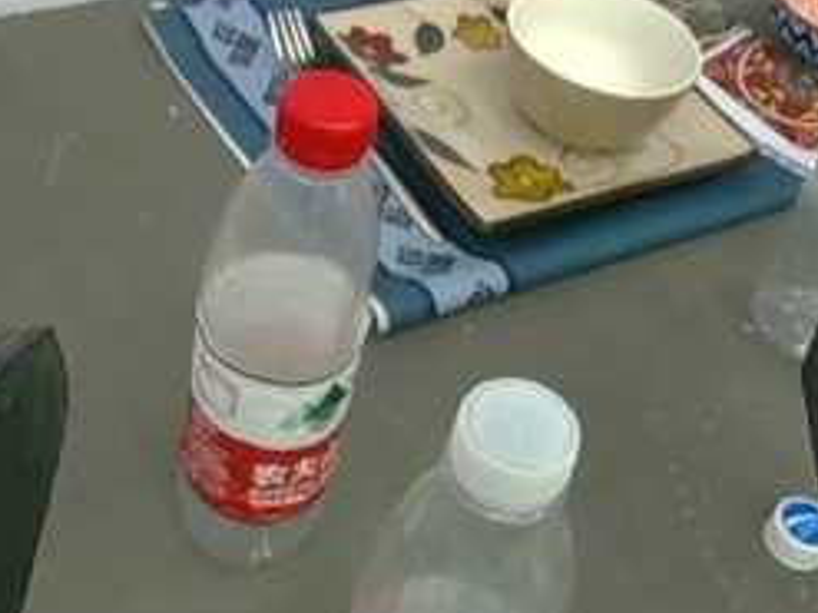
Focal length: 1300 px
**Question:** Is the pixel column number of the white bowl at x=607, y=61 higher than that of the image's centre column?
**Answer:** yes

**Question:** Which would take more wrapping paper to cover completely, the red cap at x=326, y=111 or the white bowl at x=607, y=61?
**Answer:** the white bowl

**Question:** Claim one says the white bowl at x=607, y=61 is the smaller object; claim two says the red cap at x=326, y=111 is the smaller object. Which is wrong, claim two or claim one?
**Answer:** claim one

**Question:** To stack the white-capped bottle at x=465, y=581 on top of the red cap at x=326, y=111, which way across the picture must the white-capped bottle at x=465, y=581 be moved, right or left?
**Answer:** left

